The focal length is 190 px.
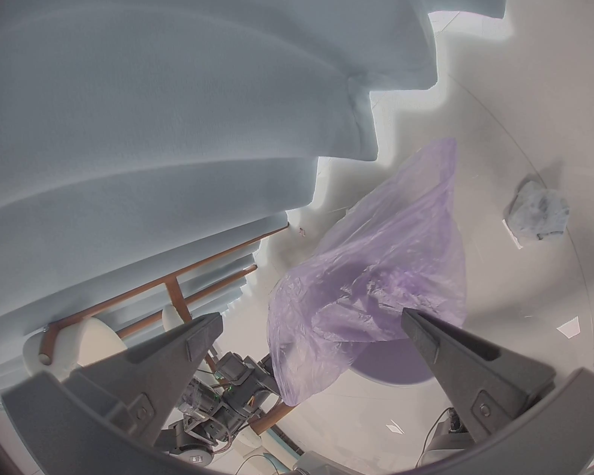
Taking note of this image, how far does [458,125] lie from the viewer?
9.61 inches

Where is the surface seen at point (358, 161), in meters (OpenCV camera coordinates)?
(0.138, -0.172, 0.407)

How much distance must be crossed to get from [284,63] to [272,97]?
2.06 inches

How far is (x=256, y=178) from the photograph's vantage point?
33.7 cm

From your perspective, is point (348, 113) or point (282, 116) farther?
point (348, 113)

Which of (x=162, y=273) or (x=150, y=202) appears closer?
(x=150, y=202)

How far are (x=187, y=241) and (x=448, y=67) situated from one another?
0.558 metres

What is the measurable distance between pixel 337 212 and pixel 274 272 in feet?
1.332

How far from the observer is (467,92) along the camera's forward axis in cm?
20.8

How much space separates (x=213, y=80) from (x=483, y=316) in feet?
1.928

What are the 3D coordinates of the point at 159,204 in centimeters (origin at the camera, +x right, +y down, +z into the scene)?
(-19.0, -4.2, 23.6)

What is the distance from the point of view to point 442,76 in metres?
0.226

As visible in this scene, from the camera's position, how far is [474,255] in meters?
0.290

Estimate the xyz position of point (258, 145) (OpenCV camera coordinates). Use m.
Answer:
(-0.037, -0.084, 0.167)

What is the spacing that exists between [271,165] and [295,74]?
0.183m

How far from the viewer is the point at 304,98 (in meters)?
0.196

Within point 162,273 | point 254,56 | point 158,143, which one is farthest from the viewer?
point 162,273

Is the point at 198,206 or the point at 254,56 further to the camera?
the point at 198,206

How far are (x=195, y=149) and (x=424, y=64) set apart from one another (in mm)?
306

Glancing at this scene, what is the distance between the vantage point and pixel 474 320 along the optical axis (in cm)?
31.3

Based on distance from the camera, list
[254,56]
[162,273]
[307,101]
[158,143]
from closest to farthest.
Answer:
[158,143]
[254,56]
[307,101]
[162,273]

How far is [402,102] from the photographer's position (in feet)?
0.982

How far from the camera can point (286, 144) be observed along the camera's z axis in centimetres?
19.1
